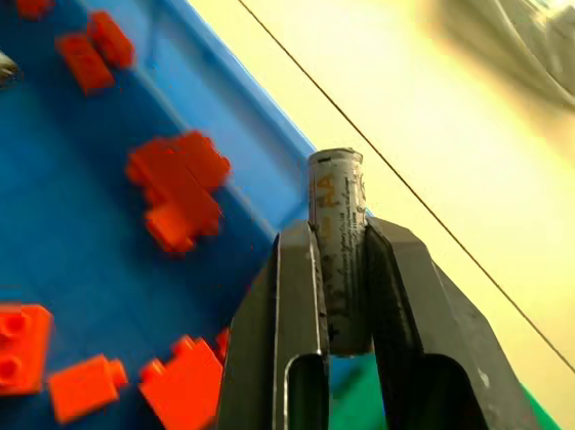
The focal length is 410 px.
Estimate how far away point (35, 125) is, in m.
0.190
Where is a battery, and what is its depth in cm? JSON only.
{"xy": [336, 188], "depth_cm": 9.5}
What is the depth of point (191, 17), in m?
0.237
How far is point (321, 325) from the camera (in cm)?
6.2
